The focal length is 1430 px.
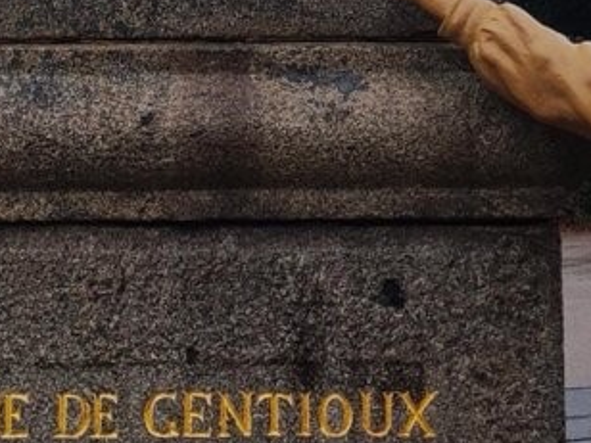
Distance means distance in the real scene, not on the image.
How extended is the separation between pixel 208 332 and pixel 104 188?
1.25 ft

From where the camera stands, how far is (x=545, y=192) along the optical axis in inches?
121

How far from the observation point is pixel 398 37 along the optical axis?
3211 millimetres

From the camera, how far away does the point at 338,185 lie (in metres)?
3.07

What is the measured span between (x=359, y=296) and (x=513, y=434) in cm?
45

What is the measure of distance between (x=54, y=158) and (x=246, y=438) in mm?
723

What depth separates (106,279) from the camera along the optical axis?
10.2ft

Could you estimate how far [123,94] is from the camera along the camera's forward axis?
3.07 m

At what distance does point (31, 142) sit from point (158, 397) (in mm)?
607

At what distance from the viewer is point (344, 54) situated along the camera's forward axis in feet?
10.2

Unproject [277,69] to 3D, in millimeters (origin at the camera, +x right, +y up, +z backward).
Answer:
(-39, 328, -3099)

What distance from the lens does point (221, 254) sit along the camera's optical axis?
10.2 feet

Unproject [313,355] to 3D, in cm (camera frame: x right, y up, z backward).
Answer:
(4, -29, -308)

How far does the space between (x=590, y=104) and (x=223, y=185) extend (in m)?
0.80

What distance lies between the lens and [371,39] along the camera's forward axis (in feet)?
10.6

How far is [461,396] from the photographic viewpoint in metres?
3.07

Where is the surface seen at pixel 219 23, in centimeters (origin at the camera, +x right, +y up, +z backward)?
(-17, 44, -323)

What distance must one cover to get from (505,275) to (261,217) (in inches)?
21.3
